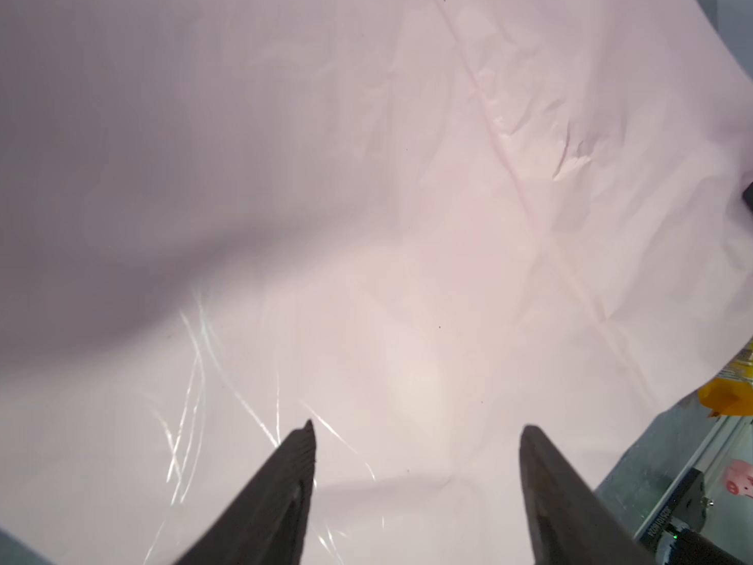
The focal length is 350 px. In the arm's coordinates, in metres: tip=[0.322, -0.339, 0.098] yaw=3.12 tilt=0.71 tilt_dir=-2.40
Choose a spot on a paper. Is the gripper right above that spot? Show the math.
Paper: pixel (357, 193)
Where the gripper would land: (314, 369)
Gap right in the picture ≈ 0.020 m
Gap up in the picture ≈ 0.077 m
Picture right, in the arm's axes = (cos(yaw), sin(yaw)) = (cos(3.12), sin(3.12)) = (-1.000, 0.022)
Picture up, in the arm's axes = (-sin(yaw), cos(yaw)) = (-0.022, -1.000)
Move = gap right × picture right + gap up × picture up = 0.020 × (-1.000, 0.022) + 0.077 × (-0.022, -1.000) = (-0.022, -0.077) m
Target = tip + move = (0.322, -0.339) + (-0.022, -0.077) = (0.300, -0.416) m
Distance to move = √((-0.022)² + (-0.077)²) = 0.080 m
Lined up (within 0.02 m)? 0.080 ≥ 0.02, so no
